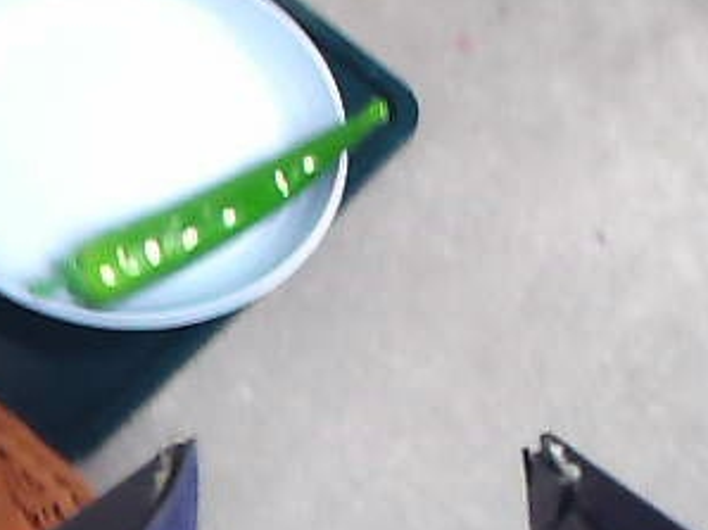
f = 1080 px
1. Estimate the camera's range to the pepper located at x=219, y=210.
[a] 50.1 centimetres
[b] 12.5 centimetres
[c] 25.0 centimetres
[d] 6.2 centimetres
[a]
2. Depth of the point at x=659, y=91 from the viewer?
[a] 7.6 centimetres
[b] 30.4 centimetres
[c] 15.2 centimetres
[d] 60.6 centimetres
[d]
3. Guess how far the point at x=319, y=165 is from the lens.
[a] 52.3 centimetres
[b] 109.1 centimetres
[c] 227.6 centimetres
[a]
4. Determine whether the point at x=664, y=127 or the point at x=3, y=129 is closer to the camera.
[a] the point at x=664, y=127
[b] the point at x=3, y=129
[b]
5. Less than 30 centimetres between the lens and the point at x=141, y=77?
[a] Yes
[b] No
[b]
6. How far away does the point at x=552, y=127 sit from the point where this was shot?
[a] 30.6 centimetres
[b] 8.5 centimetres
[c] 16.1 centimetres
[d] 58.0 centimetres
[d]
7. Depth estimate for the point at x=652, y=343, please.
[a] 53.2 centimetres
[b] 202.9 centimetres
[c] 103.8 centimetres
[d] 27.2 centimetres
[a]
